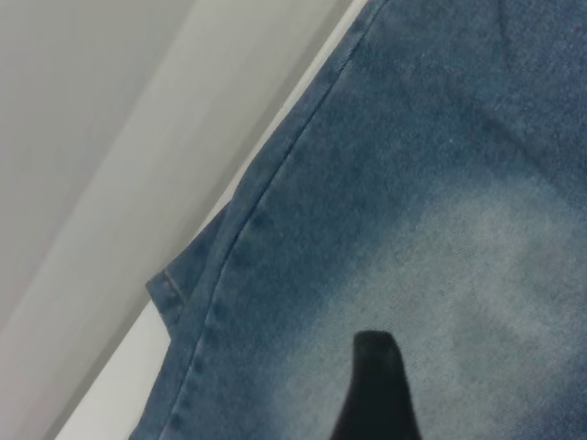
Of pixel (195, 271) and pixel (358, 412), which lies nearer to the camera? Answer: Pixel (358, 412) is nearer.
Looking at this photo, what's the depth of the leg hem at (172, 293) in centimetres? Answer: 35.1 centimetres from the camera.
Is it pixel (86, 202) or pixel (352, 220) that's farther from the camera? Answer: Looks like pixel (86, 202).
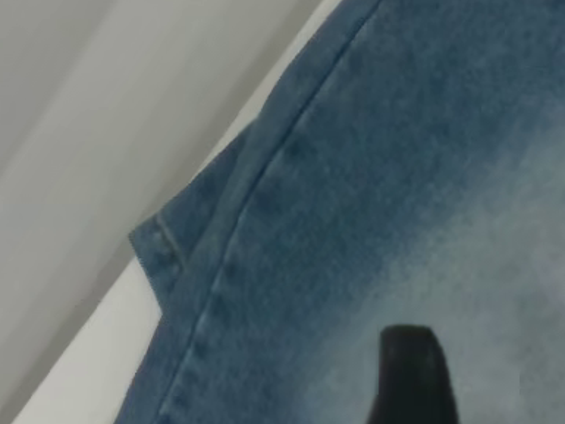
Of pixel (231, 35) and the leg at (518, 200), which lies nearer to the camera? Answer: The leg at (518, 200) is nearer.
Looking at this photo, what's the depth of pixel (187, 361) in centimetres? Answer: 33.9 centimetres from the camera.
